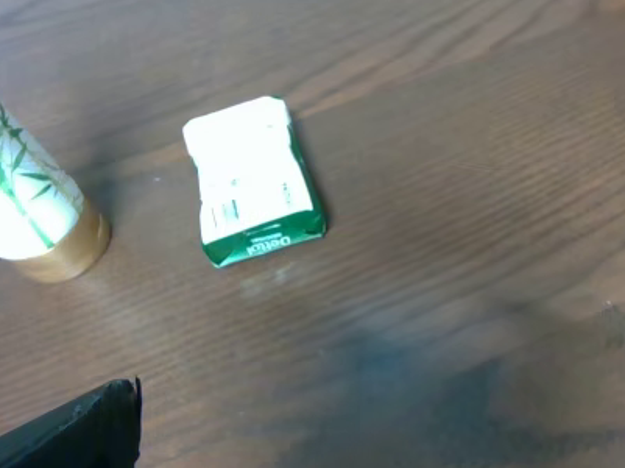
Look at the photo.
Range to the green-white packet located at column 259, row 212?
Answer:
approx. 234 millimeters
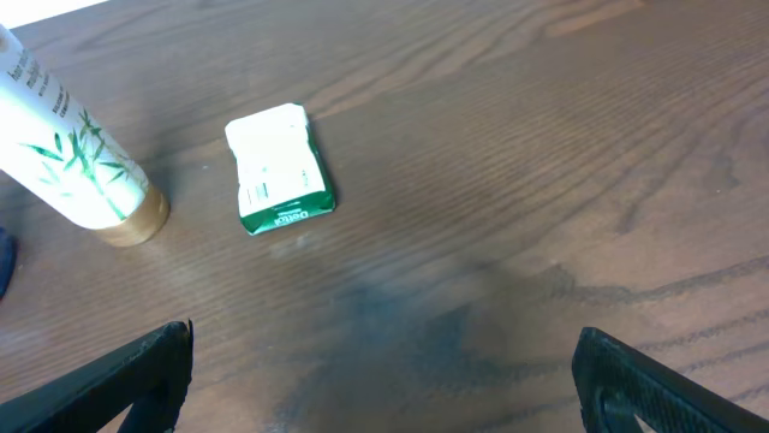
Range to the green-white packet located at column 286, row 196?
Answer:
approx. 233 millimeters
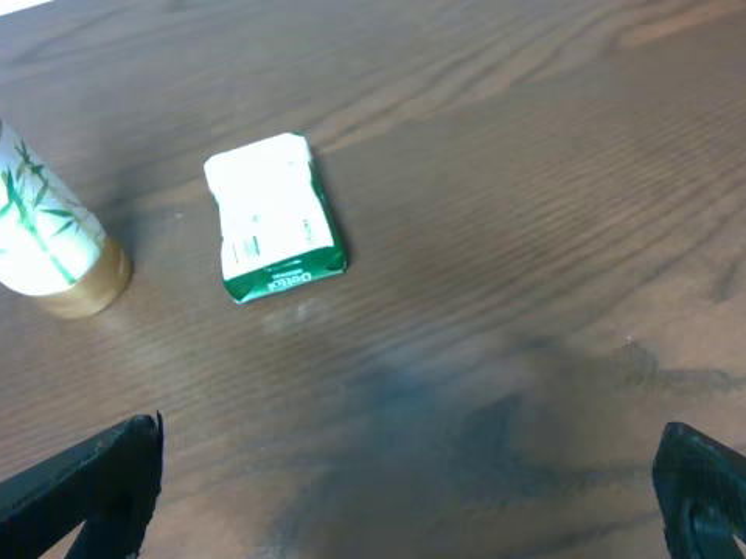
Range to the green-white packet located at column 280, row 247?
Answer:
approx. 234 millimeters
